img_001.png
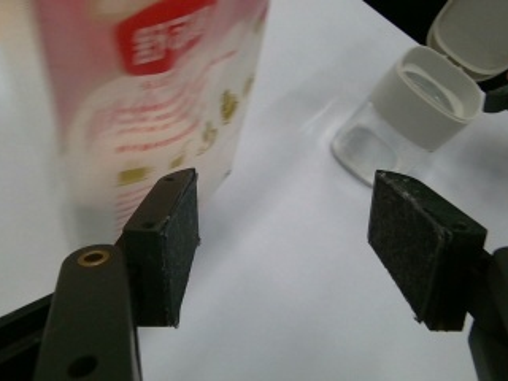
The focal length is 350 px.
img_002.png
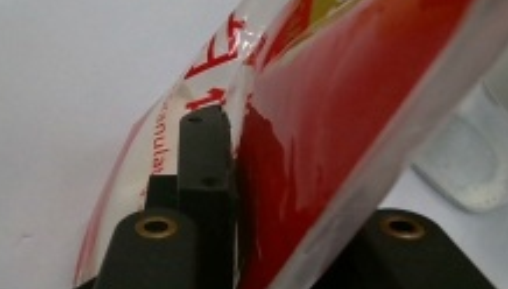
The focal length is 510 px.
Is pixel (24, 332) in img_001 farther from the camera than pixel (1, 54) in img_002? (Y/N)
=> N
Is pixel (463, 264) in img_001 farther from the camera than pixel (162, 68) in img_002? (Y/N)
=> N
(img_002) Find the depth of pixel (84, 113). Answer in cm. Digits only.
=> 23.3
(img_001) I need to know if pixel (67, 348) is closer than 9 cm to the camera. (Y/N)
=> Y
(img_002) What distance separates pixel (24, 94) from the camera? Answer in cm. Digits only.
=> 22.4
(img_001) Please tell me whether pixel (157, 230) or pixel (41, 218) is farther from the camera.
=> pixel (41, 218)
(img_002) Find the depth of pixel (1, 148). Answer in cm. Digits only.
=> 20.6
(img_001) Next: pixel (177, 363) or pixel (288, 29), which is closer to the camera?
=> pixel (177, 363)
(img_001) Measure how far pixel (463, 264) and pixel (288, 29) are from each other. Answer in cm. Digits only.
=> 41.3
